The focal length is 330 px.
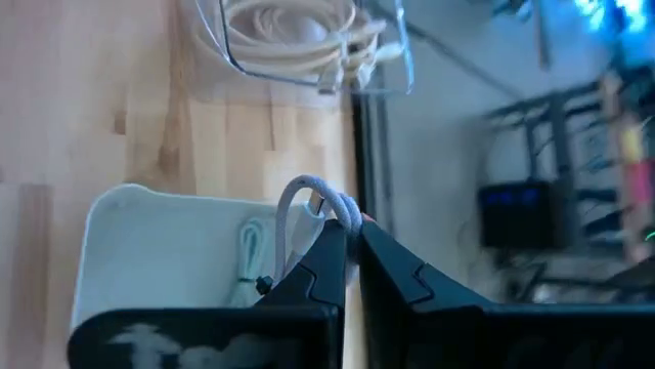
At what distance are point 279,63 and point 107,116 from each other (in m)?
0.14

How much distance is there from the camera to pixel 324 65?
0.928 ft

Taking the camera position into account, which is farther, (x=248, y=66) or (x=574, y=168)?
(x=574, y=168)

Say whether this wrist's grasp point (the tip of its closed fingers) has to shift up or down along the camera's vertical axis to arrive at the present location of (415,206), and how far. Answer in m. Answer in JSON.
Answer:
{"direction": "down", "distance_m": 0.122}

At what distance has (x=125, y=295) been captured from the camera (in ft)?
0.83

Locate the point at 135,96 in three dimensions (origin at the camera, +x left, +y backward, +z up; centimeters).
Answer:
(16.1, -27.8, 7.2)

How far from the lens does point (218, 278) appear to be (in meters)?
0.30

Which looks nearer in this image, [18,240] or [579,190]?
[18,240]

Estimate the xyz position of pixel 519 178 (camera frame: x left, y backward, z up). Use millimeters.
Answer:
(-1746, -3003, 34)

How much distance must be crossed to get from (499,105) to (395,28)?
9.927 feet

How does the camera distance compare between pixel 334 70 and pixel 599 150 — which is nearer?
pixel 334 70

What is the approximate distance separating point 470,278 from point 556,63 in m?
2.75

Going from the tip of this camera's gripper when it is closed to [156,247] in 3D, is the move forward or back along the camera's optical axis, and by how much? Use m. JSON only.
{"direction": "forward", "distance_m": 0.162}

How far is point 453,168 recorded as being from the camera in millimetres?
2325

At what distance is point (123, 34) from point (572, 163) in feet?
9.50

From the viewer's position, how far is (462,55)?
8.703 ft

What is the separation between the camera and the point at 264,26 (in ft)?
1.19

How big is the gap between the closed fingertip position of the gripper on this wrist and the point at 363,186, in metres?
0.33

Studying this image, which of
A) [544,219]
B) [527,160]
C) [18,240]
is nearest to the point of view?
[18,240]

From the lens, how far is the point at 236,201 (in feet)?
1.05

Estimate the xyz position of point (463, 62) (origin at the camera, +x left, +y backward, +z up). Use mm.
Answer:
(-1090, -2653, 964)

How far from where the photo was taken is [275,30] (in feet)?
1.19

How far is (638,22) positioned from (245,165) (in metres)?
4.77

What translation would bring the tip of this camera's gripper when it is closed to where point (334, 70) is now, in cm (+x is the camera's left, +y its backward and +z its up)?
(0.4, -17.0, 11.3)

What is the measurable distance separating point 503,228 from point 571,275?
2.743 feet

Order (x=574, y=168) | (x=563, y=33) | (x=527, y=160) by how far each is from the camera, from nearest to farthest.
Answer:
(x=574, y=168)
(x=527, y=160)
(x=563, y=33)

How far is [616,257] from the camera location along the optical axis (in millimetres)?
2188
